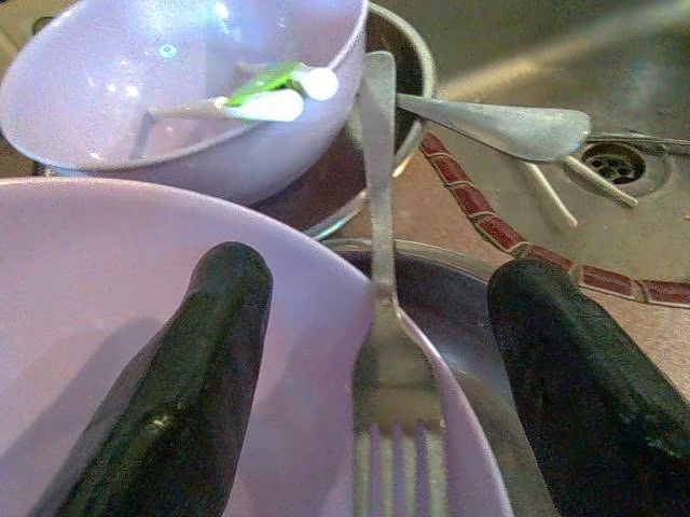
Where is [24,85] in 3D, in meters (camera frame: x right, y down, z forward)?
(-0.127, -0.068, 0.170)

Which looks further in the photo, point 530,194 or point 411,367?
point 530,194

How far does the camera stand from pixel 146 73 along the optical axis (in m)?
0.200

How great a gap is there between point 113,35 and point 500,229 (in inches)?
7.64

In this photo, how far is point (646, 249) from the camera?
13.34 inches

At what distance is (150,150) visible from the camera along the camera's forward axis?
18.3 centimetres

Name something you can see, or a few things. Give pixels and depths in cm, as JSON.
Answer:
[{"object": "metal fork", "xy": [390, 357], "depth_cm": 10.9}, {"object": "green-and-white utensil", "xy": [271, 96], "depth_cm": 12.0}, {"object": "spoon", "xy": [501, 123], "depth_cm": 14.3}]

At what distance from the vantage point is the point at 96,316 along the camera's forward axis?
125 mm

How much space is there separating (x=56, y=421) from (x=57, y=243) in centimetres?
5.3

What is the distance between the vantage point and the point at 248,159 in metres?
0.131

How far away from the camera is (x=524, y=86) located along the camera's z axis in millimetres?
435

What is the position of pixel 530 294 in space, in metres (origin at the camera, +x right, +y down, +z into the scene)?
(0.035, 0.007, 0.083)

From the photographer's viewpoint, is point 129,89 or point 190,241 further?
point 129,89

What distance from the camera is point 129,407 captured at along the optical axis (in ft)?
0.185

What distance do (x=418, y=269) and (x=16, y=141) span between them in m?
0.141

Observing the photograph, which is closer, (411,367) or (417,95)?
(411,367)

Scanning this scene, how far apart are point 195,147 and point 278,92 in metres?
0.028

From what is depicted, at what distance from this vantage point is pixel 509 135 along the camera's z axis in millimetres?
140
